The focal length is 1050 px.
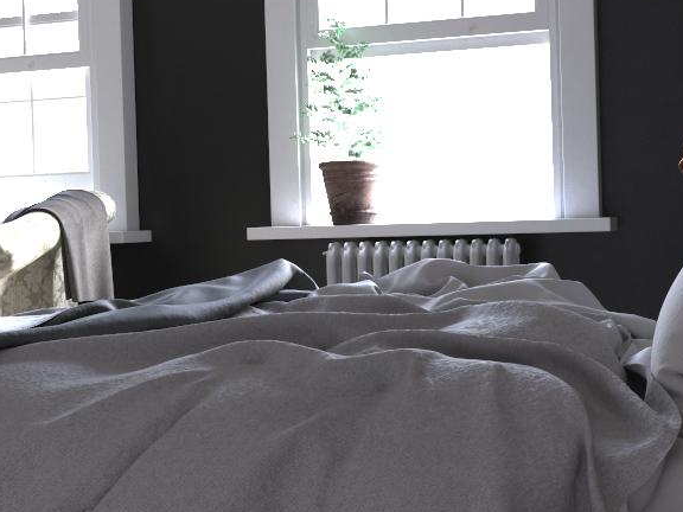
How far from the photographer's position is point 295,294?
3.10 metres

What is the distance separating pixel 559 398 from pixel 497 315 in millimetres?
599

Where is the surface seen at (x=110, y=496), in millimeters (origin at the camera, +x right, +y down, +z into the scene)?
(-348, 365, 1643)

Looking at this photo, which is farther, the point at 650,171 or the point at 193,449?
the point at 650,171

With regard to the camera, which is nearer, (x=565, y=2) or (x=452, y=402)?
(x=452, y=402)

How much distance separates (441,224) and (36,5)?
9.71 ft

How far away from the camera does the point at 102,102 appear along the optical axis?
6.34 meters

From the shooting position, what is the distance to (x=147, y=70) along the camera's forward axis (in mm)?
6388

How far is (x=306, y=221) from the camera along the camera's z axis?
593cm

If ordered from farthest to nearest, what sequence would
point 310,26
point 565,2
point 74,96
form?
point 74,96, point 310,26, point 565,2

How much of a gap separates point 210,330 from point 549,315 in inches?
26.9

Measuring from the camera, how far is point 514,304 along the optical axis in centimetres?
215

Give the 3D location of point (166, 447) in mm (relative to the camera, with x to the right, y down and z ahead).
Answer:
(-270, 298, 1673)

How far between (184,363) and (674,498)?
901mm

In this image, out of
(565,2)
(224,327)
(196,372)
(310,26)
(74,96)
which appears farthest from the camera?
(74,96)

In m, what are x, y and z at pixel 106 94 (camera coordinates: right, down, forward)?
(-1.38, -0.96, 6.34)

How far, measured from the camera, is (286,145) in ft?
19.4

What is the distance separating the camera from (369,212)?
222 inches

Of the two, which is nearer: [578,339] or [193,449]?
[193,449]

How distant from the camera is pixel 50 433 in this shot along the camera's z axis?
1749 millimetres

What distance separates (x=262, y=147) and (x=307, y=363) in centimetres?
442

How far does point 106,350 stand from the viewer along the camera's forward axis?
210 centimetres

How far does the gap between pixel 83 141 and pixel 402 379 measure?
17.1 ft
